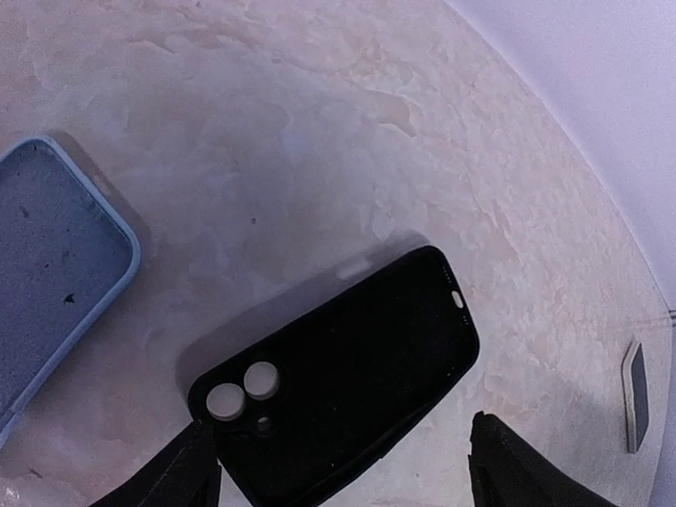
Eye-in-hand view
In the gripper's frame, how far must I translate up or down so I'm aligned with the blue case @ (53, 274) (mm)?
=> 31mm up
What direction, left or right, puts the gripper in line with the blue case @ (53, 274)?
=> left
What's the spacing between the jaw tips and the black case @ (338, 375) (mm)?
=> ~70mm
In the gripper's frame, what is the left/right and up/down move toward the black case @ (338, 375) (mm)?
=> 1mm left and 35mm down
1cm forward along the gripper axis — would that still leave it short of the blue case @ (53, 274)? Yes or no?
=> yes
